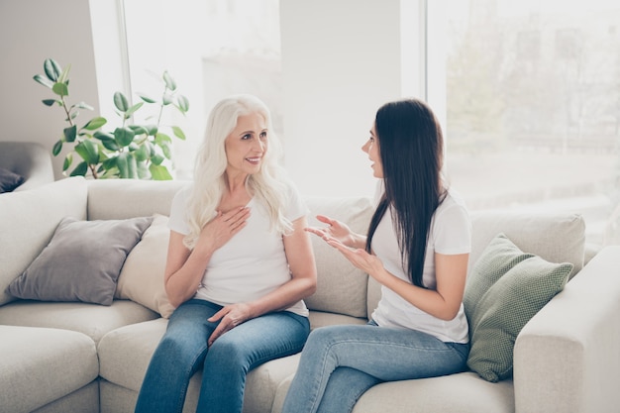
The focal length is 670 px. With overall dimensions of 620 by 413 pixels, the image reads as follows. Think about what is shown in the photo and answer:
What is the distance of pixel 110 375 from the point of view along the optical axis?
2252mm

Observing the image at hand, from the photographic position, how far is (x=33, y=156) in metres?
4.00

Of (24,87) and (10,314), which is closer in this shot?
(10,314)

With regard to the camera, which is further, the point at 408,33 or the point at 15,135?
the point at 15,135

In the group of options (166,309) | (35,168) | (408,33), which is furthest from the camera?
(35,168)

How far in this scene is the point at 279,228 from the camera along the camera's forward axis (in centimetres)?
222

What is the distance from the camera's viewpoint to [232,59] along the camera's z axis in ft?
13.5

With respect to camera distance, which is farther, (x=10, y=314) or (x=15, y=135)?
(x=15, y=135)

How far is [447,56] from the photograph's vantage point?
10.7 feet

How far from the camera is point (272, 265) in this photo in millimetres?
2234

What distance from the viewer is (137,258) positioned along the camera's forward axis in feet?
8.54

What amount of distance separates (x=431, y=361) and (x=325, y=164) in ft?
5.65

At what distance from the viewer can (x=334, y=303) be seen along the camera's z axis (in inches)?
95.0

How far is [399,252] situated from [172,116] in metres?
2.89

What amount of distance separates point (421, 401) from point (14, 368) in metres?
1.24

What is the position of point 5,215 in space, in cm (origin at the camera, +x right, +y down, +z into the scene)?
(-119, 3, 263)

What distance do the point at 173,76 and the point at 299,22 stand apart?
142 cm

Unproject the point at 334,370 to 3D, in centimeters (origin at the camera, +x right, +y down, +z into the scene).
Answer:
(6, 43, 177)

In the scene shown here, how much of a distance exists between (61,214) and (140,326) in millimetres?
803

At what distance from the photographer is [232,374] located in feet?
6.05

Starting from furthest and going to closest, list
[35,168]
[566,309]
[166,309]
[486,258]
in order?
[35,168]
[166,309]
[486,258]
[566,309]

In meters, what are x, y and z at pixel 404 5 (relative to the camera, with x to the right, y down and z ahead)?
(0.43, -0.91, 3.04)

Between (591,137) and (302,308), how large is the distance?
1.53 meters
